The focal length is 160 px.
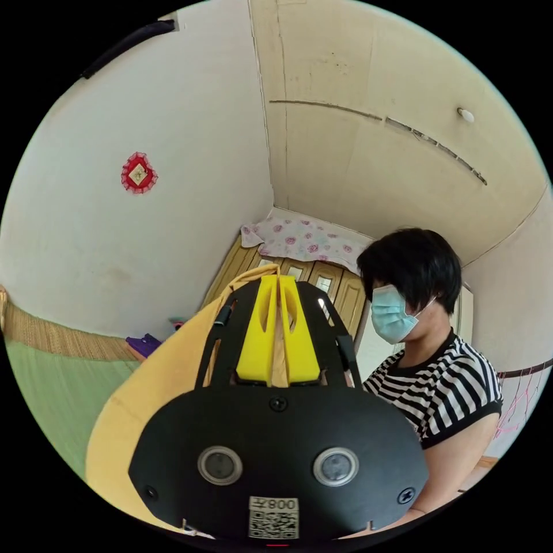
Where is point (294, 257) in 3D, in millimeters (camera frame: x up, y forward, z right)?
(285, 1909, 201)

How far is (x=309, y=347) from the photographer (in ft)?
0.237

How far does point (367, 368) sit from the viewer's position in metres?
1.478

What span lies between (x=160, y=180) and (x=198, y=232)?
67.6cm

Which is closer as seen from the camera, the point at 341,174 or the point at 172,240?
the point at 172,240

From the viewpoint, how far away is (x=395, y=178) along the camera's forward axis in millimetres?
1393

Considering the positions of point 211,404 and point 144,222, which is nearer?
point 211,404

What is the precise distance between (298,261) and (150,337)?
1789mm

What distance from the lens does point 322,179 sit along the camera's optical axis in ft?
6.465

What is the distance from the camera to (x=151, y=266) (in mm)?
1096

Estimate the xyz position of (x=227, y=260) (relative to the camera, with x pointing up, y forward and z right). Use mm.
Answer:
(275, 2052, -658)

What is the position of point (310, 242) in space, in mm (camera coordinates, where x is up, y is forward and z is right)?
(477, 1937, 398)

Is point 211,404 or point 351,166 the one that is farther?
point 351,166

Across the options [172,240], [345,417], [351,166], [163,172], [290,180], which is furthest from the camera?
[290,180]

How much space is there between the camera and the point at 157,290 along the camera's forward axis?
4.010 ft

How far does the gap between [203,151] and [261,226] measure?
1.260 m

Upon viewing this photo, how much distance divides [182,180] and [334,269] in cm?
184.9

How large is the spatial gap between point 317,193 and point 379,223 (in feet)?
3.519

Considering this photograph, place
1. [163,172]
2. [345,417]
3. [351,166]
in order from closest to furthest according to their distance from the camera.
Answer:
[345,417] < [163,172] < [351,166]

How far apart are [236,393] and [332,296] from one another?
74.88 inches

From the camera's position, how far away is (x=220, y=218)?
1722 millimetres

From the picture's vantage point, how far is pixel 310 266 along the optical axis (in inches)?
77.45

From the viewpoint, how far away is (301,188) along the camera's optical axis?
7.513 ft
